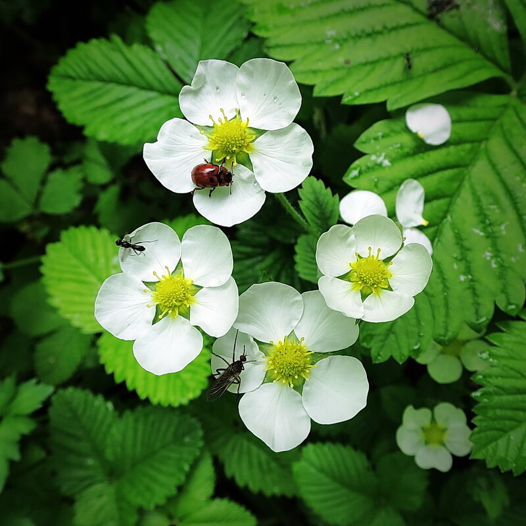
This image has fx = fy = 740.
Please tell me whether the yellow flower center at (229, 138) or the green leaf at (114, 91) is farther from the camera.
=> The green leaf lies farther out.
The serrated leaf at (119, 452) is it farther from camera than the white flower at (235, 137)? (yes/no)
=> yes
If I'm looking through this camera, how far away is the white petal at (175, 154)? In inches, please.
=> Around 3.3 in.
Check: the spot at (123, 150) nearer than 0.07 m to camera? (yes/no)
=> no
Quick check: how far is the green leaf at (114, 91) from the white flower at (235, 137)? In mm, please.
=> Close to 38 mm.
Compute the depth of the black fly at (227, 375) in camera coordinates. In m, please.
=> I'd say 0.080 m.
